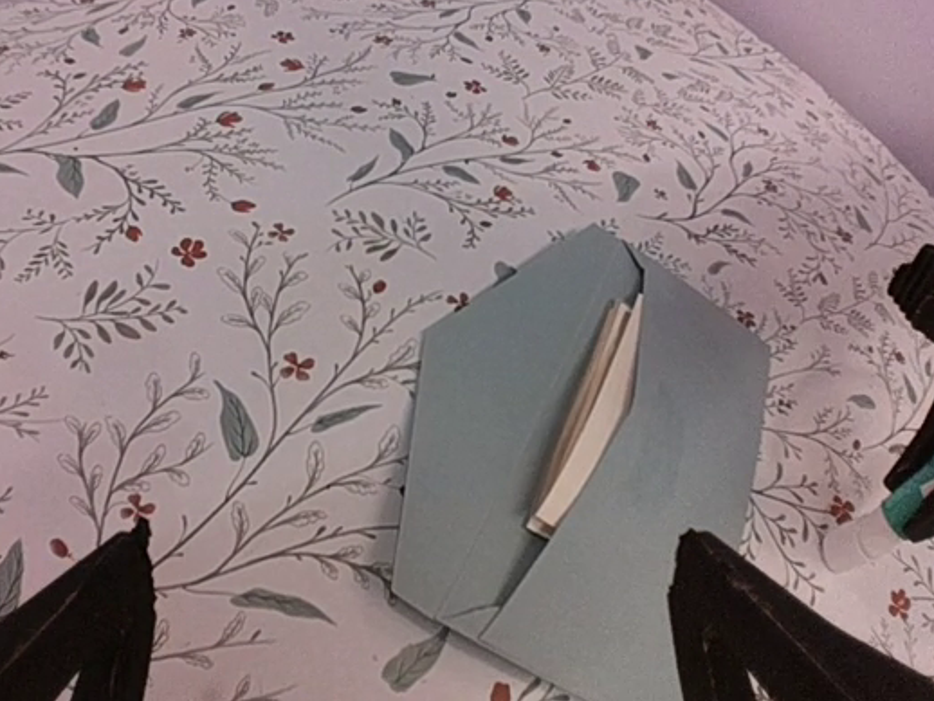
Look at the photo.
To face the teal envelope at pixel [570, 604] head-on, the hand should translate 6 cm to the right and 10 cm down.
